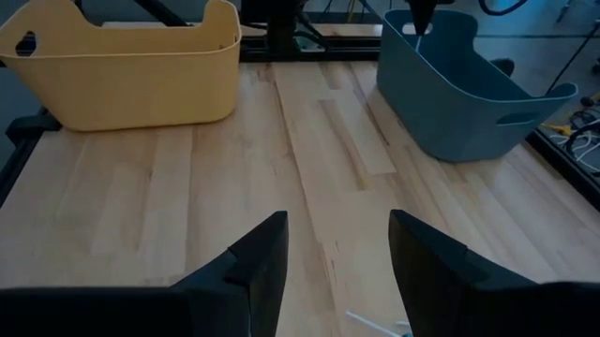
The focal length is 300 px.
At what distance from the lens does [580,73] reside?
2.654 meters

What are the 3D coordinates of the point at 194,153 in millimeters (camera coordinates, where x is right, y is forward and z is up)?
(-146, 411, 23)

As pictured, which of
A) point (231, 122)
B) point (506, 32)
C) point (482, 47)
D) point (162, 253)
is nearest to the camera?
point (162, 253)

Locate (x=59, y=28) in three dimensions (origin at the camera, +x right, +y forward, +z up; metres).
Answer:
(-0.349, 0.434, 0.203)

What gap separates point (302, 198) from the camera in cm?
37.5

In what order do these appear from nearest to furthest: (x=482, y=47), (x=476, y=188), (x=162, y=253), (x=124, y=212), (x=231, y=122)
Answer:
(x=162, y=253)
(x=124, y=212)
(x=476, y=188)
(x=231, y=122)
(x=482, y=47)

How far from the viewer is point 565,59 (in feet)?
9.282

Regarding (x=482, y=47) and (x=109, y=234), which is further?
(x=482, y=47)

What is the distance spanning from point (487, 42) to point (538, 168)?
313.8 cm

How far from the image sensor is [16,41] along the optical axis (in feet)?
1.216

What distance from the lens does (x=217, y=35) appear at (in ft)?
1.637

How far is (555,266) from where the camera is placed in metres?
0.342

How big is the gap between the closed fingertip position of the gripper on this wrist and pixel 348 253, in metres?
0.236

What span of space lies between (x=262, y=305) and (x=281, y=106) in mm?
451

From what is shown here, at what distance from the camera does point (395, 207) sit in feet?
1.243

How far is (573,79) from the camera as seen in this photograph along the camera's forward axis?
2.576 metres

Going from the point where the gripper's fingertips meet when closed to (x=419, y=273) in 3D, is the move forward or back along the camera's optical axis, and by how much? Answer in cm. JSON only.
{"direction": "back", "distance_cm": 3.0}

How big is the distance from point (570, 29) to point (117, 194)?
4647 mm

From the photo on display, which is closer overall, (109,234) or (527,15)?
(109,234)

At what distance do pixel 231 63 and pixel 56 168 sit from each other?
251mm

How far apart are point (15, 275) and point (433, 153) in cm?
49.6

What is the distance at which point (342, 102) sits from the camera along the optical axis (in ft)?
1.720

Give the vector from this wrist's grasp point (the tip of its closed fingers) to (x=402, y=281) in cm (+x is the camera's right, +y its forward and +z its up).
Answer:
(1.9, -2.0, -1.4)

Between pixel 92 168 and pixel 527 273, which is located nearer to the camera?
pixel 527 273

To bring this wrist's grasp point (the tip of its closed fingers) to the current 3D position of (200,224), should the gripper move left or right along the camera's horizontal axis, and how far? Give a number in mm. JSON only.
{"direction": "left", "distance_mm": 124}

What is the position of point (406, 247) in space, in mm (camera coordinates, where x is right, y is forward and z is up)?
(29, 86, -22)

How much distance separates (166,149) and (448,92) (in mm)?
369
